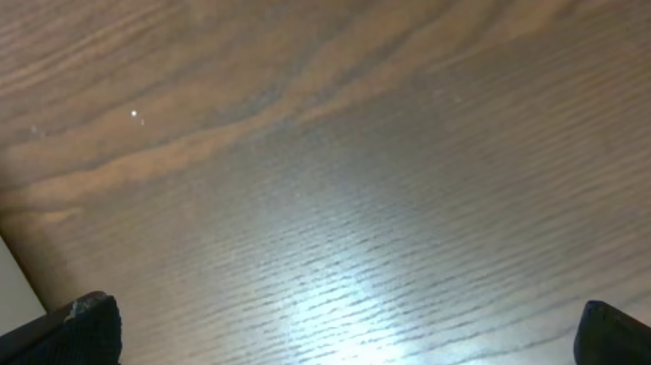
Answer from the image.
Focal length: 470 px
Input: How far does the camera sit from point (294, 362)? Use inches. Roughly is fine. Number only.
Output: 12
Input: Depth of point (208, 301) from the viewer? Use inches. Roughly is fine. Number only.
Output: 11
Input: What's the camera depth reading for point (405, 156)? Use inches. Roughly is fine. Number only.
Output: 10
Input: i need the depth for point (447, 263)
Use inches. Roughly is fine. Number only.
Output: 10
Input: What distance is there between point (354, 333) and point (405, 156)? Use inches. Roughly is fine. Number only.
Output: 4
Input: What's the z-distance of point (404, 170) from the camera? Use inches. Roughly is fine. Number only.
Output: 10
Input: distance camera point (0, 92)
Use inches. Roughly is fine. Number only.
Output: 11
